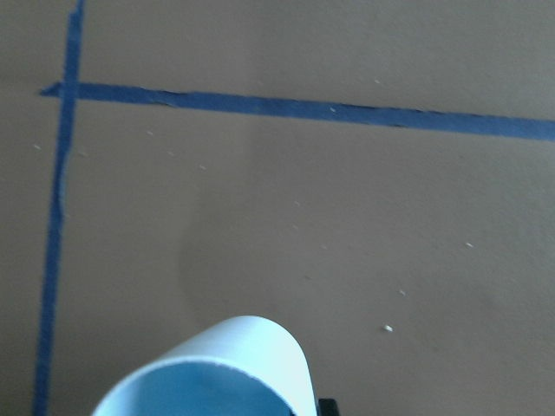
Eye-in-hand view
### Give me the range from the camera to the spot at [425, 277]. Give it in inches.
Its depth is about 8.4in.

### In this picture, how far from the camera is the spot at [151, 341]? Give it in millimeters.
The spot at [151, 341] sits about 231mm away.

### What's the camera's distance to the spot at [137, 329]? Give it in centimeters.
Its depth is about 23.2cm.

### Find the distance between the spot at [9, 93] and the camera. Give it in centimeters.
Close to 24.3cm.

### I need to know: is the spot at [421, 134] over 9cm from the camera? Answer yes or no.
yes

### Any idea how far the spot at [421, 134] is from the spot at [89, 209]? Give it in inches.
7.6in or so.

